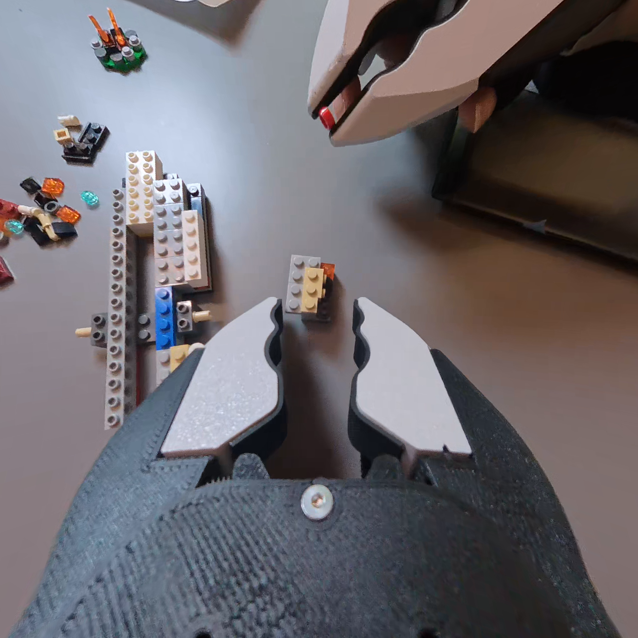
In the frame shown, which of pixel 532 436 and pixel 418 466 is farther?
pixel 532 436

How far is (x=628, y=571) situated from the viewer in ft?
0.42

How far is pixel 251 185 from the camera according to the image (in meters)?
0.17

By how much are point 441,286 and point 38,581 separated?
24.1 centimetres

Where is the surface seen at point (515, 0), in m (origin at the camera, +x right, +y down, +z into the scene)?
(0.067, -0.108, 0.091)

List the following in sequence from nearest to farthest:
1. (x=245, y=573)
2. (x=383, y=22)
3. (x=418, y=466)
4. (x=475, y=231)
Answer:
1. (x=245, y=573)
2. (x=418, y=466)
3. (x=383, y=22)
4. (x=475, y=231)

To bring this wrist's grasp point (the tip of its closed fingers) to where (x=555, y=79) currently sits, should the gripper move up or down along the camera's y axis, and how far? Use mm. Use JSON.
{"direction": "up", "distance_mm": 167}

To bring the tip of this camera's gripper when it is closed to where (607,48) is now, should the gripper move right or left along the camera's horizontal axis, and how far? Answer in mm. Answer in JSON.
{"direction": "right", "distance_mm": 207}

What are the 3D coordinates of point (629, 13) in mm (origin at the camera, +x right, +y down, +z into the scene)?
(191, -188, 165)

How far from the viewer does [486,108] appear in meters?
0.11

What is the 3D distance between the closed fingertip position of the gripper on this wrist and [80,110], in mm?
207

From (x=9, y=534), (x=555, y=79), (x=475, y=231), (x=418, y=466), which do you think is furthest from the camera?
(x=555, y=79)

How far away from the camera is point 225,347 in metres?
0.09

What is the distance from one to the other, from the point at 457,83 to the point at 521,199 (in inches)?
3.99

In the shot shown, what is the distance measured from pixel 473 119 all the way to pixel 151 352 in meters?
0.19

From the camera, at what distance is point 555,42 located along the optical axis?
9.5cm

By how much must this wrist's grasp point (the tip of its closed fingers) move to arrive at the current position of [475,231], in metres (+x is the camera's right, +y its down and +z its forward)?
(0.101, -0.048, 0.028)

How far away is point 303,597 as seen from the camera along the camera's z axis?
3.9 cm

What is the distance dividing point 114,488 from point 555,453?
19.0cm

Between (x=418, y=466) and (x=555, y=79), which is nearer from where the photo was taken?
(x=418, y=466)

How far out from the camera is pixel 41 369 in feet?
0.45

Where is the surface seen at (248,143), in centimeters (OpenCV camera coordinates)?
(-4.7, -11.8, 18.0)

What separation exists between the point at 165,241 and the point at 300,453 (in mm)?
131

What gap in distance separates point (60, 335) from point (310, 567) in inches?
6.75

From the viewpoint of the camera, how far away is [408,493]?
0.168 feet

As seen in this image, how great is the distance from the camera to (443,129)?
0.19 m

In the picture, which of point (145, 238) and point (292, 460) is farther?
point (145, 238)
